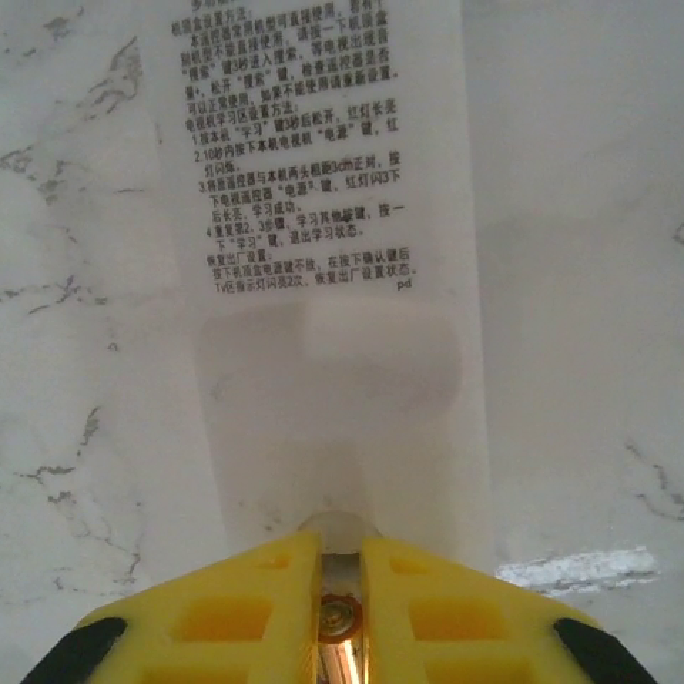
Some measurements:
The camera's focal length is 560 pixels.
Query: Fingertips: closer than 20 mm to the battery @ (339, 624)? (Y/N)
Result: Y.
